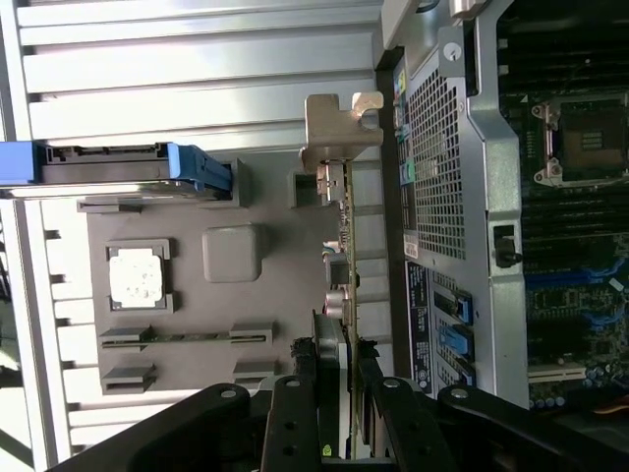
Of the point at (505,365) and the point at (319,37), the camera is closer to the point at (505,365).
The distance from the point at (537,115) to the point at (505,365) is twenty-four centimetres.
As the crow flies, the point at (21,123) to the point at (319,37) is twenty-seven centimetres.
